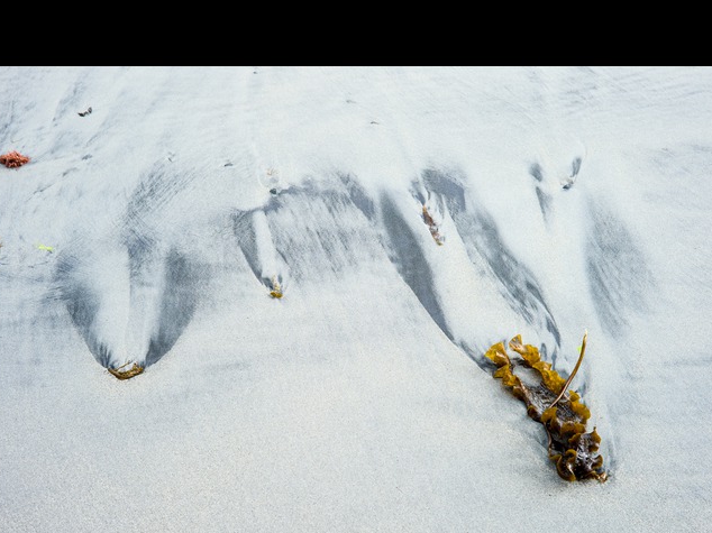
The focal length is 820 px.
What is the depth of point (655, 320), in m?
1.614
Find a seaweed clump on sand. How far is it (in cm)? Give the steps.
Location: (551, 407)
Endpoints: (509, 342), (600, 481)
Apparent size = √((600 − 509)² + (481 − 342)²) = 166 px
Real size ≈ 29.0 cm
Depth = focal length × real size ÷ apparent size = 820 × 29.0 ÷ 166 = 143.3 cm
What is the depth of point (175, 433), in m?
1.442
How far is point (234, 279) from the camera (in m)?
1.684
